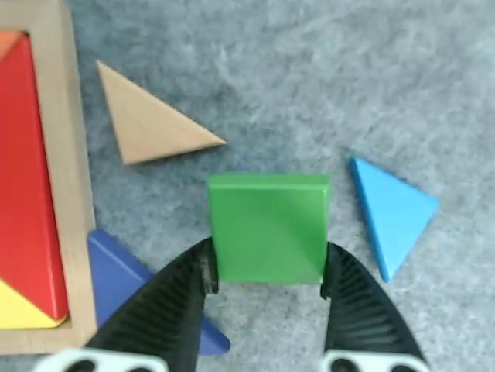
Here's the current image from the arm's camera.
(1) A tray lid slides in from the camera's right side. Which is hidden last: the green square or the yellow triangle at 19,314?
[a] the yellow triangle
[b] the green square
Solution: [a]
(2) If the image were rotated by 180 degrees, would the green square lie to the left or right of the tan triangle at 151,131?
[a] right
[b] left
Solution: [b]
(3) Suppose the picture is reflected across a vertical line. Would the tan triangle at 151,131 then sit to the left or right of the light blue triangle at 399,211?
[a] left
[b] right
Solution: [b]
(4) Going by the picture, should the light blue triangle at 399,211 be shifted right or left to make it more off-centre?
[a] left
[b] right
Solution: [b]
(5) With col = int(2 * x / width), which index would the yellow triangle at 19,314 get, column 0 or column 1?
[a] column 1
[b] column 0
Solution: [b]
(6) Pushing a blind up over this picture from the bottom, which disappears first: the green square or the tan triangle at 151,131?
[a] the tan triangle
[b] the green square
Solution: [b]
